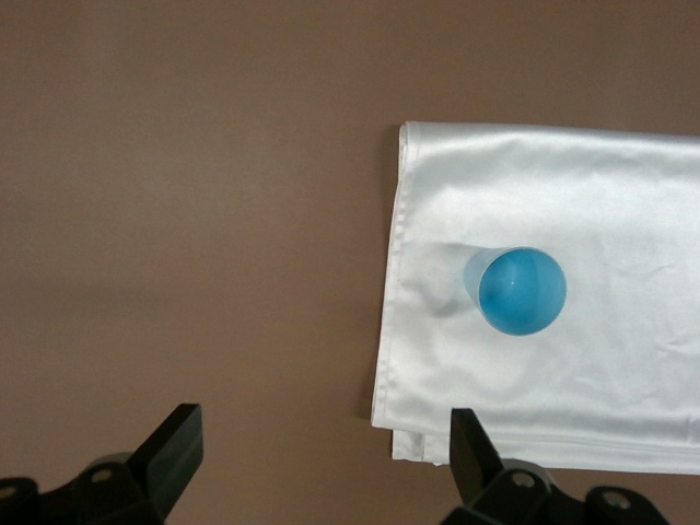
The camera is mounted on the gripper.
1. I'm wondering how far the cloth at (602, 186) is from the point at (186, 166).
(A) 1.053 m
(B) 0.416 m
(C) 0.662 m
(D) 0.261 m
B
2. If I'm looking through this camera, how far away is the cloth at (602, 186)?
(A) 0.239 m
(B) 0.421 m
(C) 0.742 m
B
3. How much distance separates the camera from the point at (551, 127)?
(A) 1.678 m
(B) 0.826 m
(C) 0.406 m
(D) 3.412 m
C
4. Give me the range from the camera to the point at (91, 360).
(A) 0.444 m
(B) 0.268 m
A
